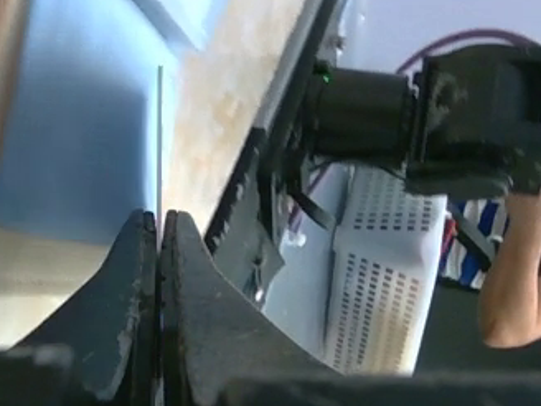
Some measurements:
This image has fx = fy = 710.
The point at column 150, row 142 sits 0.217 meters from the camera.
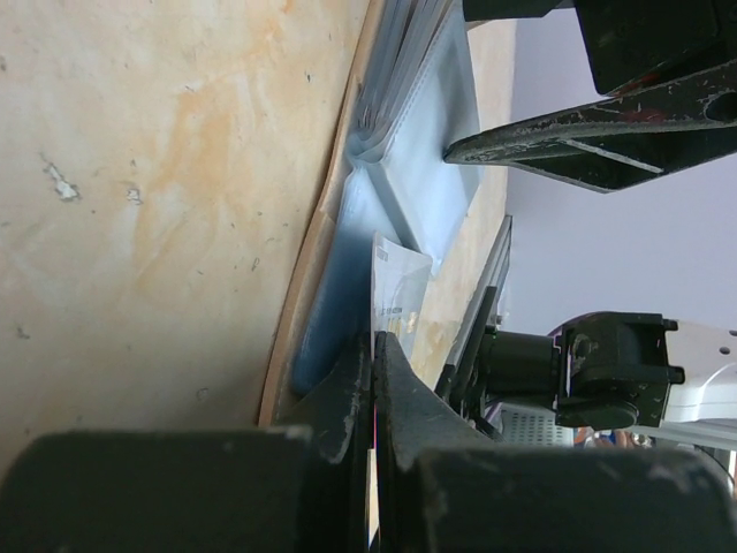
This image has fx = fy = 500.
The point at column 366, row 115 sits 0.139 meters from the camera.
